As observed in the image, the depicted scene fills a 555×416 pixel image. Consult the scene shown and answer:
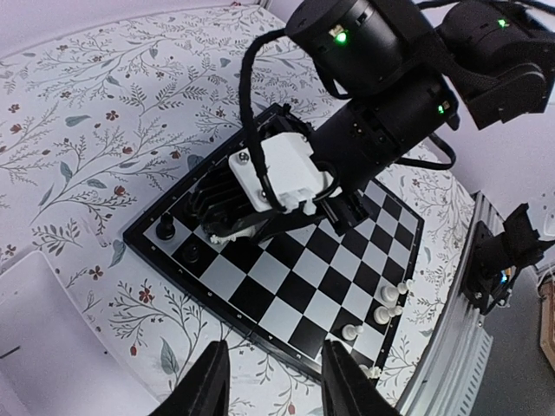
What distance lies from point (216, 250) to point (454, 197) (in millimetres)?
480

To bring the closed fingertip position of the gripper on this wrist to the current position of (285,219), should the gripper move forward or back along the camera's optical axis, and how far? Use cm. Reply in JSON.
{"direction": "forward", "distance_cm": 13.1}

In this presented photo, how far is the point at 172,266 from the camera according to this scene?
0.24 meters

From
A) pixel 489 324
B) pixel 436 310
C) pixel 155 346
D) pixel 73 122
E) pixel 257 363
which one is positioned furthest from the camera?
pixel 489 324

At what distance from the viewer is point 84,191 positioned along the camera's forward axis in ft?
0.83

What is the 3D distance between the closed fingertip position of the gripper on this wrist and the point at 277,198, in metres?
0.08

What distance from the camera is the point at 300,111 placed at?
1.464 ft

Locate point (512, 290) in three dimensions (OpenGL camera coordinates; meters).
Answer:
(0.474, -0.174, -0.444)

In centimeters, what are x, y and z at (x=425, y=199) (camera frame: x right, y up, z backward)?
(25.5, 0.7, -46.0)

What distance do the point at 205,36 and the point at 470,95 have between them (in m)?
0.47

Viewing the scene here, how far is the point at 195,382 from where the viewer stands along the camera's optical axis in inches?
2.62

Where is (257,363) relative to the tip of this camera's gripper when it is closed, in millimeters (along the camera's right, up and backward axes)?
(-16, -91, -144)

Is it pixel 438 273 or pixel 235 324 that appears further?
pixel 438 273

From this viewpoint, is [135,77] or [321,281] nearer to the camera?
[321,281]

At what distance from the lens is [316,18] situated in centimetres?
13.0

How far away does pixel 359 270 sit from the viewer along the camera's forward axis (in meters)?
0.31

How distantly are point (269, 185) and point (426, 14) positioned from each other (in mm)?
576

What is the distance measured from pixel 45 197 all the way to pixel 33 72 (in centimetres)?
22.3

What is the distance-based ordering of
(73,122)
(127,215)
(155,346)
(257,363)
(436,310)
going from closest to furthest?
(155,346) < (257,363) < (127,215) < (73,122) < (436,310)

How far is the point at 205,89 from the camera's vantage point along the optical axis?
1.289ft

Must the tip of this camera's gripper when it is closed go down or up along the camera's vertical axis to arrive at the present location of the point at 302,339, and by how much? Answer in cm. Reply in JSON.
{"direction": "down", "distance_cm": 7.1}

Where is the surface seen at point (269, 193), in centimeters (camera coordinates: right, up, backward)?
(-0.3, 0.5, -15.4)

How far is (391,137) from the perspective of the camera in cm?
18.6

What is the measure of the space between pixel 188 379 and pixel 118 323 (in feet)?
0.61

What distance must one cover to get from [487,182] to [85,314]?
758 millimetres

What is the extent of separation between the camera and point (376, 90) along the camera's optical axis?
0.531 ft

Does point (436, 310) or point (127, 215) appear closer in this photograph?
point (127, 215)
